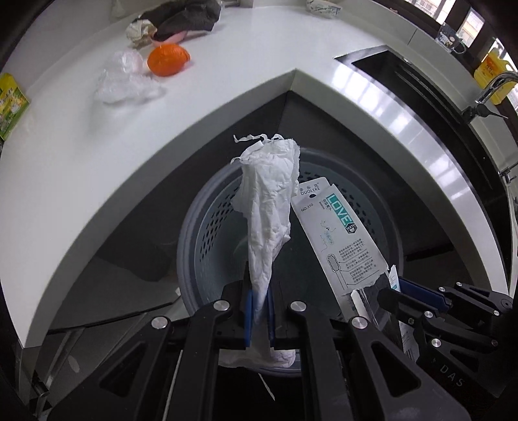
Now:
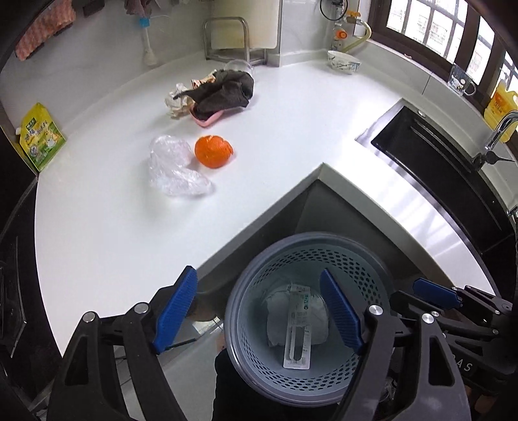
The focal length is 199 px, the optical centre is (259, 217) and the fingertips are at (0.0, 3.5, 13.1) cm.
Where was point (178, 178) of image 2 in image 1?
[124, 83]
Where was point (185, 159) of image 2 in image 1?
[135, 66]
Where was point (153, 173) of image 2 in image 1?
[100, 85]
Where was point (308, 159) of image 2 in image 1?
[278, 64]
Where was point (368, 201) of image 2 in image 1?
[354, 108]
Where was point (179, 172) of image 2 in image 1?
[126, 78]
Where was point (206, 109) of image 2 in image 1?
[166, 30]
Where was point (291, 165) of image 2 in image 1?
[258, 68]
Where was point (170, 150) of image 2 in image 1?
[120, 59]
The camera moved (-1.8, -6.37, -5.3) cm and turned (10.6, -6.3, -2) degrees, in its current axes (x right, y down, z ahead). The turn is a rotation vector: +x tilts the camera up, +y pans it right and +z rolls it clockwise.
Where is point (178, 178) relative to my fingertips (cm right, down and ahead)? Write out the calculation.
Same point in image 1: (124, 83)
Lens distortion: too large to triangulate
Estimated depth ≈ 22.7 cm
Right of the camera ≈ -9.9 cm
Down from the camera ≈ -4.8 cm
From the fingertips = (right, down, depth) − fingertips = (-9.9, -4.8, 22.7) − (0.0, 3.5, 13.1) = (-9.9, -8.3, 9.6) cm
Is that point where the fingertips would close? no
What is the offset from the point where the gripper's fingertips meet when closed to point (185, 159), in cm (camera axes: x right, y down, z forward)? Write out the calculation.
Same point in image 1: (135, 66)
Lens distortion: too large to triangulate
Estimated depth ≈ 22.2 cm
Right of the camera ≈ -8.9 cm
Down from the camera ≈ -7.0 cm
From the fingertips = (right, down, depth) − fingertips = (-8.9, -7.0, 22.2) − (0.0, 3.5, 13.1) = (-8.9, -10.5, 9.1) cm
Is that point where the fingertips would close? no
